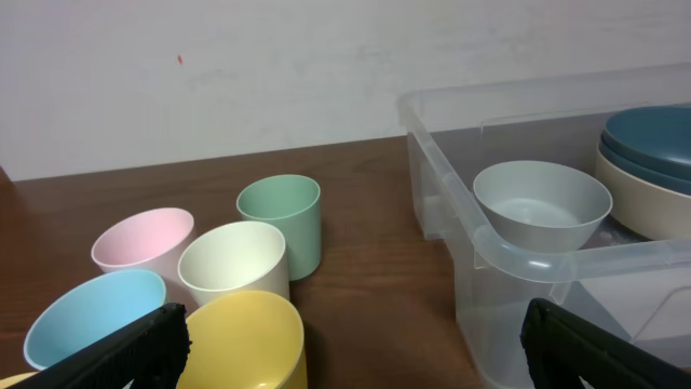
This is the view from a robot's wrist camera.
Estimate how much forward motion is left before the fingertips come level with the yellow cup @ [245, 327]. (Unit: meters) I'd say 0.095 meters.
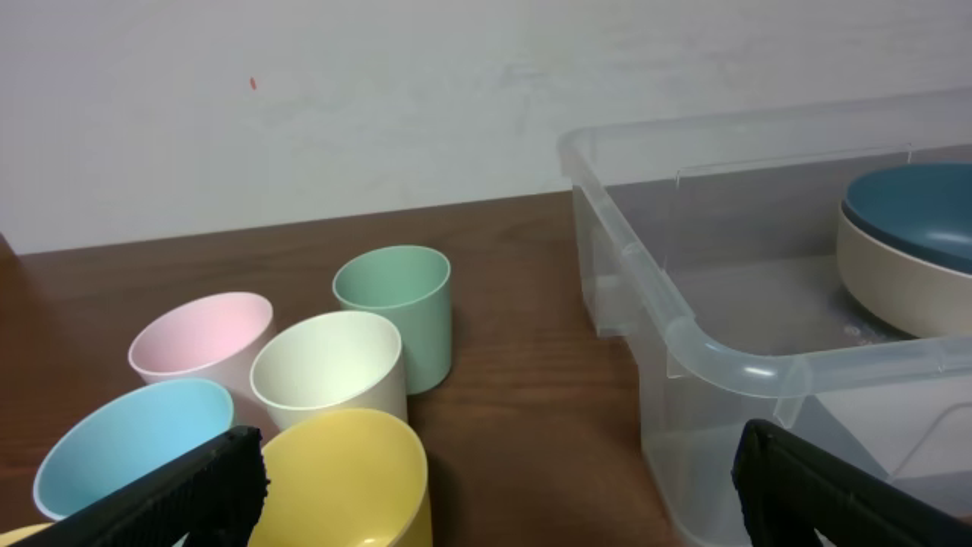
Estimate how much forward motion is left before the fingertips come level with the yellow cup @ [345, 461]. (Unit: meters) I'd say 0.095 meters.
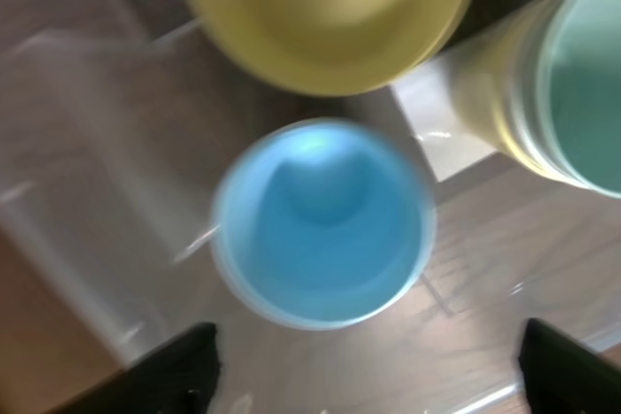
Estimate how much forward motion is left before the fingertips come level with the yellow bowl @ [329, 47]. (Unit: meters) I'd say 0.142 meters.
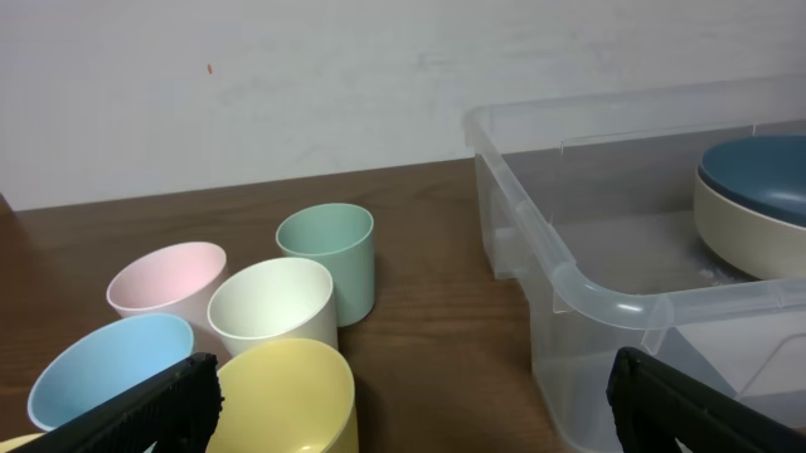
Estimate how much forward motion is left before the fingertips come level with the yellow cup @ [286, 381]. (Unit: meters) I'd say 0.095 meters.
